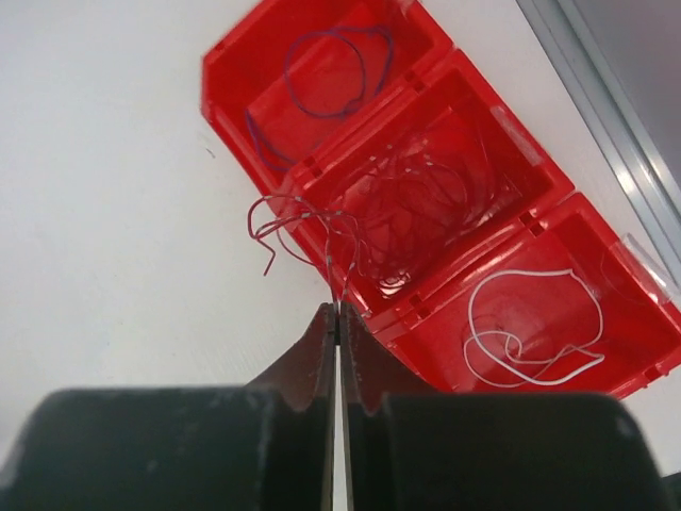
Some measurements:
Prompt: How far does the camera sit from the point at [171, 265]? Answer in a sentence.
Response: It's about 406 mm away.

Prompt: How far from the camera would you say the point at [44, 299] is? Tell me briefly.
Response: Looks like 443 mm.

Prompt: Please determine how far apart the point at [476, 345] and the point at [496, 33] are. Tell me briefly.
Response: 256 mm or so.

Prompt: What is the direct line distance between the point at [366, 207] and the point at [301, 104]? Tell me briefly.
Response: Estimated: 109 mm.

